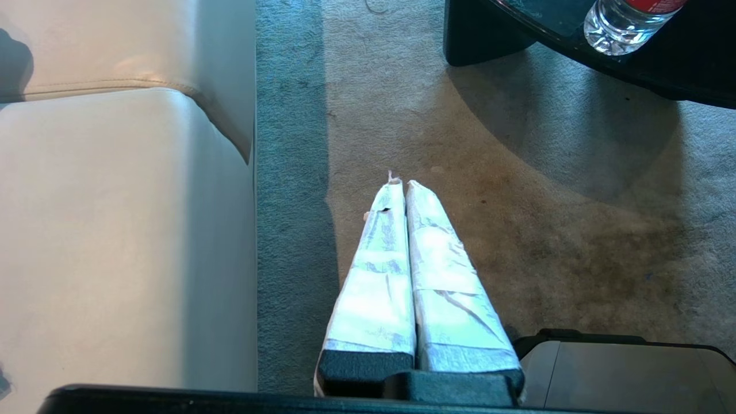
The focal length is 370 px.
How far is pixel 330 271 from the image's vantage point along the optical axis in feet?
2.477

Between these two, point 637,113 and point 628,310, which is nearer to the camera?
point 628,310

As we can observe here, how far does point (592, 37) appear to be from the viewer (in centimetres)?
37.3

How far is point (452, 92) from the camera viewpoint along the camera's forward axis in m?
0.856

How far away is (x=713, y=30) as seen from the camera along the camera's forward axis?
0.391 m

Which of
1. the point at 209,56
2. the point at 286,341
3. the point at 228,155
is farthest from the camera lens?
the point at 286,341

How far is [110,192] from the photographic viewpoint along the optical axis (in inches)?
13.92

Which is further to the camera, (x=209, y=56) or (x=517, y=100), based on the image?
(x=517, y=100)

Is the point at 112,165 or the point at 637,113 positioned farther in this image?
the point at 637,113

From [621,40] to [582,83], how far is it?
57.7 cm

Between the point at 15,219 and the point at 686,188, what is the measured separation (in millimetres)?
1105

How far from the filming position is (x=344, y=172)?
2.654ft

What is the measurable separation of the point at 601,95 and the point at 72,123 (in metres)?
0.978

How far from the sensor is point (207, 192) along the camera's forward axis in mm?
401

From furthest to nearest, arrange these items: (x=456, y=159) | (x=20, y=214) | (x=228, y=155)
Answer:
(x=456, y=159) > (x=228, y=155) > (x=20, y=214)

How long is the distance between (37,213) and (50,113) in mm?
113

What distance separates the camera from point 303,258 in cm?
76.2

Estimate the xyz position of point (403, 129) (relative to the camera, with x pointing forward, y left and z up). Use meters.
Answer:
(0.833, -0.079, 0.189)

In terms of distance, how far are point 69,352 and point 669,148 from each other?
107.7 centimetres

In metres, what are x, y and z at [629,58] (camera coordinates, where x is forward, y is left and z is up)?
(0.380, -0.269, 0.161)

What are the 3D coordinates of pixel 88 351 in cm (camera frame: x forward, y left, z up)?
(31.3, 23.7, -11.7)

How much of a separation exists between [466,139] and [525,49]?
0.283 m

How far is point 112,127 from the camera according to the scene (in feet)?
1.240
